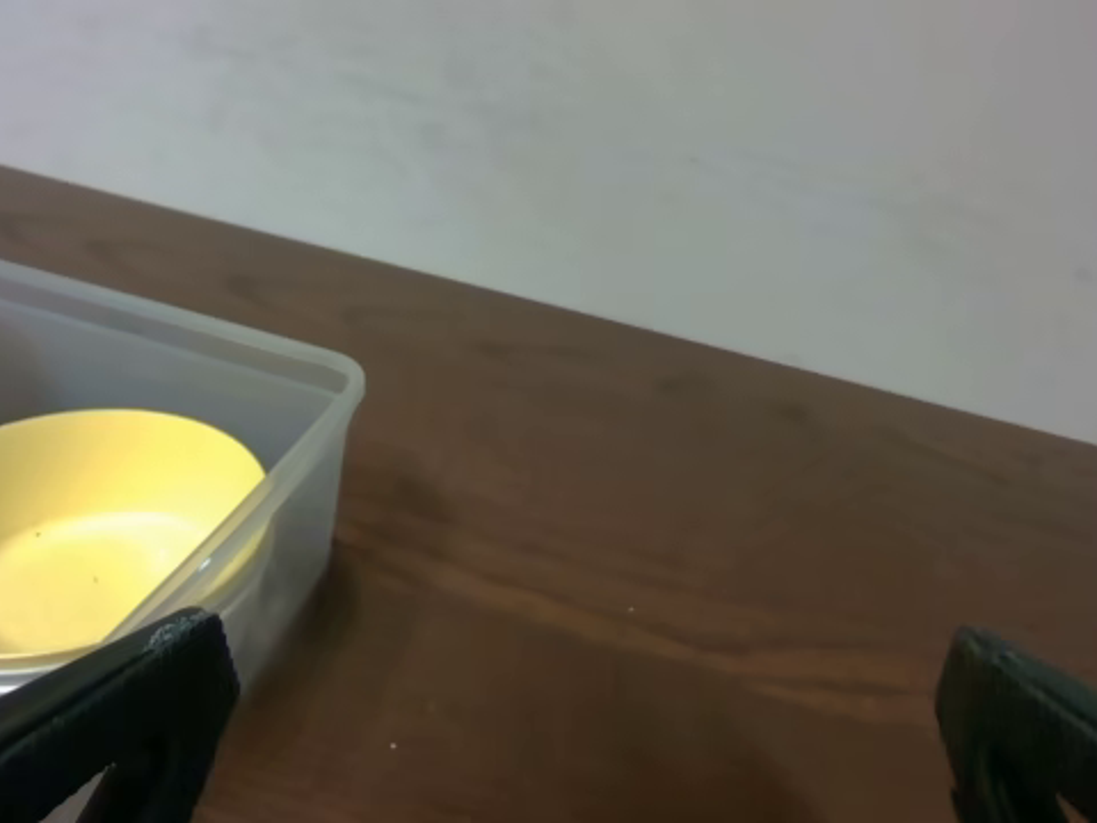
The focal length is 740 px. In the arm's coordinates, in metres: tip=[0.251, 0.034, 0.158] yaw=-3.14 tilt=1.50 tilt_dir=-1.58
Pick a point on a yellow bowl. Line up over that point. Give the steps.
Yellow bowl: pixel (19, 538)
Where the gripper would land: below the image
Error right in the image ~ -0.180 m
Error up in the image ~ 0.134 m
Image right, in the arm's axes = (cos(yaw), sin(yaw)) = (cos(-3.14), sin(-3.14)) = (-1.000, -0.002)
Image up, in the arm's axes = (-sin(yaw), cos(yaw)) = (0.002, -1.000)
Move = error right * image right + error up * image up = -0.180 * (-1.000, -0.002) + 0.134 * (0.002, -1.000) = (0.180, -0.134) m
Goal = tip + move = (0.251, 0.034) + (0.180, -0.134) = (0.431, -0.100) m
Distance to move = sqrt(0.180**2 + (-0.134)**2) = 0.224 m
Already lined up (within 0.02 m)? 0.224 >= 0.02, so no
